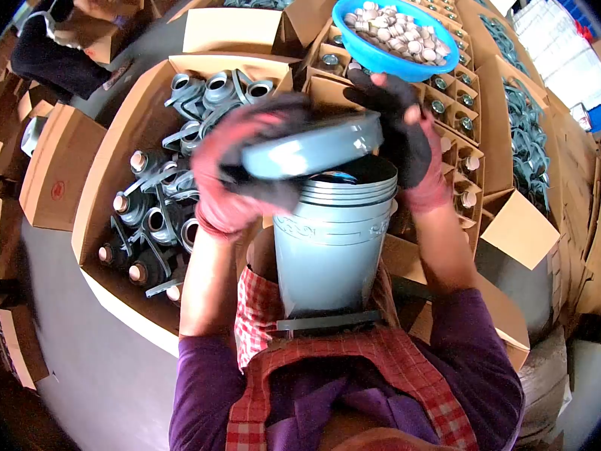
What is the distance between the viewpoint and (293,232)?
0.21 meters

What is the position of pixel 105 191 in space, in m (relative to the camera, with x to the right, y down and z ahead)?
(-0.545, -0.097, 0.479)

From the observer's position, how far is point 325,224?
197 mm

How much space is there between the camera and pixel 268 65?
0.50 m

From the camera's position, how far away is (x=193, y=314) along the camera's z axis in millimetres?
251

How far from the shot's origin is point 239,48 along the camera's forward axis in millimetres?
619

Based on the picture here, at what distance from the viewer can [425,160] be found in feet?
0.66

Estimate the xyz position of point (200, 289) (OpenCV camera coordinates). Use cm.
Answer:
(-11.4, 7.3, 24.3)

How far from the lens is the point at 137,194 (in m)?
0.54

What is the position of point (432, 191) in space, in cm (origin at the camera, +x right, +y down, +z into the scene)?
(15.1, -3.9, 23.3)

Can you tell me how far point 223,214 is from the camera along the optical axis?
18.8 cm

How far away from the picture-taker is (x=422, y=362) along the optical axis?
19.5cm
